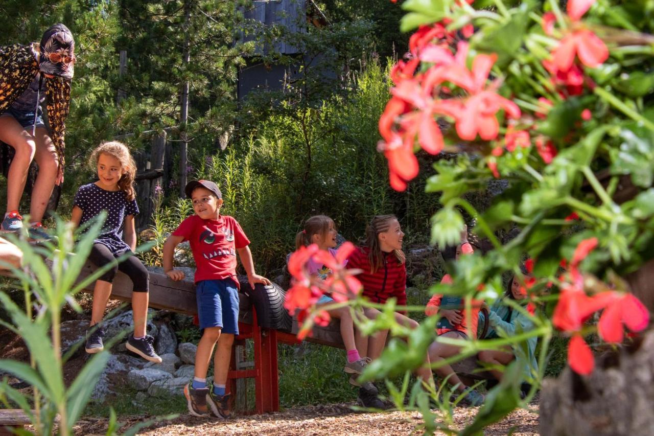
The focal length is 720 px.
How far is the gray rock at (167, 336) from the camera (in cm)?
735.2
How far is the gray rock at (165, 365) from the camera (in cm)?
696.5
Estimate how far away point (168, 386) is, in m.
6.301
